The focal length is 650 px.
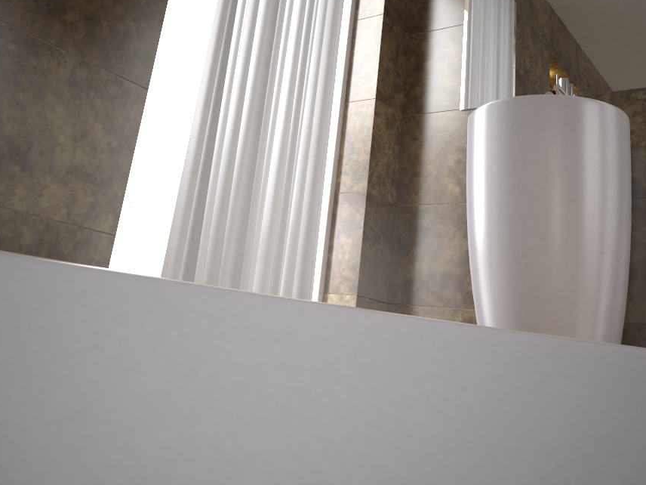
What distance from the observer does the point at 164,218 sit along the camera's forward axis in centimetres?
272

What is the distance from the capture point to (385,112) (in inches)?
96.2

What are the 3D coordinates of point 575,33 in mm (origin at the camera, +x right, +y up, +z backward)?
(873, 712, -2177)

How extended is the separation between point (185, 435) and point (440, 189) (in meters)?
2.08

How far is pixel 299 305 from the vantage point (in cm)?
49

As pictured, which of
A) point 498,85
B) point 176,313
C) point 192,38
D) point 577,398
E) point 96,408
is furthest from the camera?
point 192,38

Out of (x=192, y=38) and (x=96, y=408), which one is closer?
(x=96, y=408)

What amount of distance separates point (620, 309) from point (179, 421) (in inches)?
63.7

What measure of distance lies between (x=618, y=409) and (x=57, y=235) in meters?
1.17

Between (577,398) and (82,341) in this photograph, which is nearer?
(82,341)

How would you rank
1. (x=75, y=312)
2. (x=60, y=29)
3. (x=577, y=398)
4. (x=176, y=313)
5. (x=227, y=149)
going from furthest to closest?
(x=227, y=149)
(x=60, y=29)
(x=577, y=398)
(x=176, y=313)
(x=75, y=312)

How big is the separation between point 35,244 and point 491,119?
1.23m

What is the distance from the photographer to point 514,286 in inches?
68.9

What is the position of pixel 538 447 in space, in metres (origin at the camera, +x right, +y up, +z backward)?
(0.14, -0.13, -0.47)

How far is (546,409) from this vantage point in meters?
0.49

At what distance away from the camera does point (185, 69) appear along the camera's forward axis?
2840 mm

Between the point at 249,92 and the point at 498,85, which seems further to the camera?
the point at 498,85

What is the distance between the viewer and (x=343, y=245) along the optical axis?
7.71 ft

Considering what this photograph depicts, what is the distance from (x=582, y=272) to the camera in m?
1.70

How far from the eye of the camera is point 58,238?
4.51ft

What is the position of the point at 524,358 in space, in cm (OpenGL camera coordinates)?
(15, -8, -51)

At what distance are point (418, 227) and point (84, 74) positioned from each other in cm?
138

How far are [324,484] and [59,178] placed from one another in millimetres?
1140
